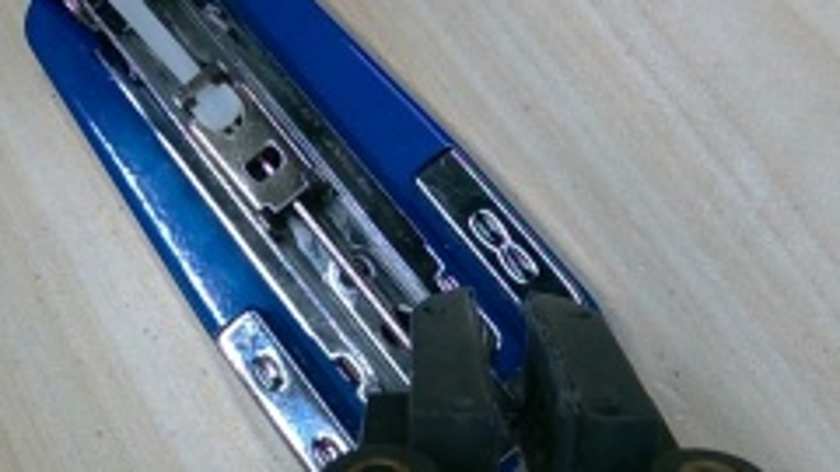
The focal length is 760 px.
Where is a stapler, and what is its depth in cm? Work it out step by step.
Pixel: (313, 201)
Endpoints: (128, 202), (350, 38)
Span in the image = √((350 − 128)² + (202 − 38)²) = 276 px
Physical span ≈ 5.2 cm
Distance from the camera = focal length × physical span ÷ span in the image = 760 × 5.2 ÷ 276 = 14.3 cm
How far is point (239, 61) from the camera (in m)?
0.137
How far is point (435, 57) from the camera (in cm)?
15.1
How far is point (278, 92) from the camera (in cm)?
13.8
